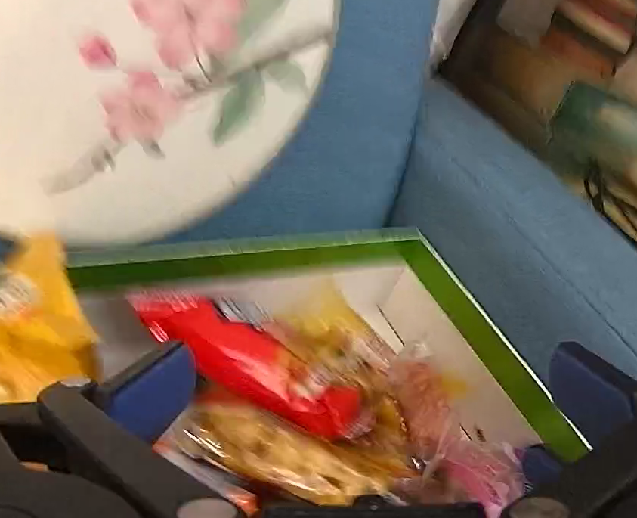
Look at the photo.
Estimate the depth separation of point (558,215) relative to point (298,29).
Estimated 7.7 centimeters.
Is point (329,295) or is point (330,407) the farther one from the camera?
Point (329,295) sits farther back.
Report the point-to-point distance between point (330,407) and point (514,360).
It's about 13.3 centimeters.
